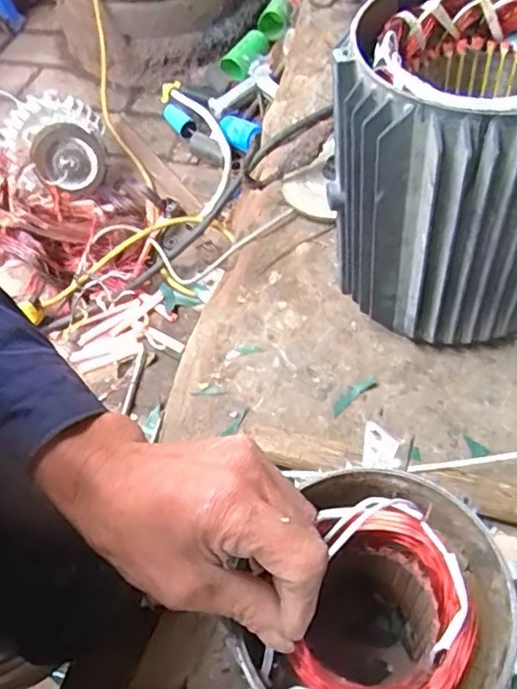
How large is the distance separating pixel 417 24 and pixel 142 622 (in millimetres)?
565

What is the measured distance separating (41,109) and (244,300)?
572 mm

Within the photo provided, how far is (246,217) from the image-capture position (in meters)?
0.839

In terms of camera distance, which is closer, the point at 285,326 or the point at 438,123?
the point at 438,123

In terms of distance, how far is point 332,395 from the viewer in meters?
0.588

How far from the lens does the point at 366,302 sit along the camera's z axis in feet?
2.032

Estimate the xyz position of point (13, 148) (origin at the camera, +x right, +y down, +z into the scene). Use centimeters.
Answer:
(-40.2, -32.0, 100.6)

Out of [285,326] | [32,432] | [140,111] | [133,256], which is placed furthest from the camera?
[140,111]

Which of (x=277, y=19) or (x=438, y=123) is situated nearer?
(x=438, y=123)

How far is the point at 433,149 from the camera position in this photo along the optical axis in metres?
0.428

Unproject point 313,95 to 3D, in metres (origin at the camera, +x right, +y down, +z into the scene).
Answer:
(0.088, -0.386, 0.927)

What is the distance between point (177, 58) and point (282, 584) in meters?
1.259

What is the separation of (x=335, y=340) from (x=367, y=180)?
20.0 cm

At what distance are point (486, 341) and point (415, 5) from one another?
1.062ft

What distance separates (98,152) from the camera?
1.045m

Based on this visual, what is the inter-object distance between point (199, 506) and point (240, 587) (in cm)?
5.1

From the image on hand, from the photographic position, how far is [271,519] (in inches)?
9.86

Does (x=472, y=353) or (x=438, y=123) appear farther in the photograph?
(x=472, y=353)

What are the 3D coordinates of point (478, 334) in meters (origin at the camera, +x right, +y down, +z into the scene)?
(0.224, -0.010, 0.578)

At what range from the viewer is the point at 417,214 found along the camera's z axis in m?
0.482

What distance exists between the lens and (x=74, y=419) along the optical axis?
0.307 metres

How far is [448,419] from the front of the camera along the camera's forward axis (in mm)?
561

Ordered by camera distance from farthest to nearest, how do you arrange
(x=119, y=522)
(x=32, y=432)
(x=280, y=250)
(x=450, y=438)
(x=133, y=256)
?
(x=133, y=256) → (x=280, y=250) → (x=450, y=438) → (x=32, y=432) → (x=119, y=522)
